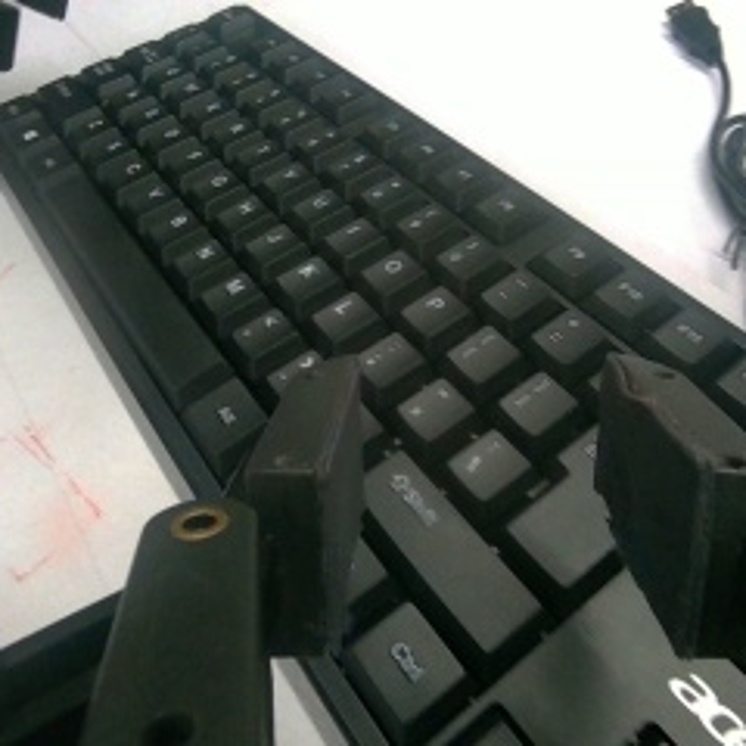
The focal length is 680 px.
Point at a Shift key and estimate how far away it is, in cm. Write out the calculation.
Pixel: (480, 607)
Edges: (412, 590), (477, 537)
Size in the image = sqrt((477 - 412)**2 + (590 - 537)**2) = 84 px
Real size ~ 1.7 cm
Distance from the camera = focal length * real size / size in the image = 680 * 1.7 / 84 = 13.8 cm
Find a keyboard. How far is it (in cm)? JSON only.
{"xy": [278, 228], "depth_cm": 20.0}
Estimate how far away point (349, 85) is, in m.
0.245
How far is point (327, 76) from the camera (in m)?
0.253
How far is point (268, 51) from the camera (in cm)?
26.9
